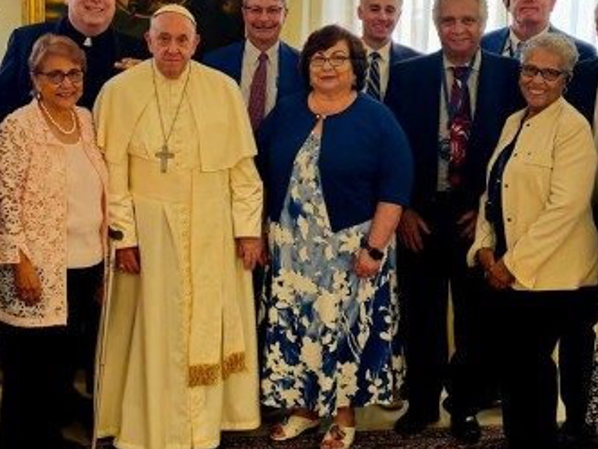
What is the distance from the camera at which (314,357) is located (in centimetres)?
349

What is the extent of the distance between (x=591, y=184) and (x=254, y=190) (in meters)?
1.17

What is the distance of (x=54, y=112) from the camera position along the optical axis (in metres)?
3.04

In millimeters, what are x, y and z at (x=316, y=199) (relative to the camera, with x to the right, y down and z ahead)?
(59, -93, 3362)

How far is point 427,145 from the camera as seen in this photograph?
365cm

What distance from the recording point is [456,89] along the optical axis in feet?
11.9

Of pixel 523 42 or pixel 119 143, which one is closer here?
pixel 119 143

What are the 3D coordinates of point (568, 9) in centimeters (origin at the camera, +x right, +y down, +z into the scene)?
(149, -119, 523)

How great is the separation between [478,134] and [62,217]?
1.60 metres

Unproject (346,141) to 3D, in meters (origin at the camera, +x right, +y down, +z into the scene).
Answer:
(0.17, -0.30, 3.31)

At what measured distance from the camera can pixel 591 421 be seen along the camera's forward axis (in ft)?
10.8

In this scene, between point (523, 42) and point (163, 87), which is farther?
point (523, 42)

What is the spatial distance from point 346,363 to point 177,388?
25.4 inches

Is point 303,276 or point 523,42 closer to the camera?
point 303,276

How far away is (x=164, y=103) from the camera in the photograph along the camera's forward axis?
3.25 m

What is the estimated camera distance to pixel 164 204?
3254 millimetres

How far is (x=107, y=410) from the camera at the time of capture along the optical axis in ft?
11.3

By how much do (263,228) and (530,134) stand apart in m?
1.03

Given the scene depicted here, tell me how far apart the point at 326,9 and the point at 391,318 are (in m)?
2.08

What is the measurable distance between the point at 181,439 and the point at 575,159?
5.65 feet

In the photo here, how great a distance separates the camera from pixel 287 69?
12.5 feet
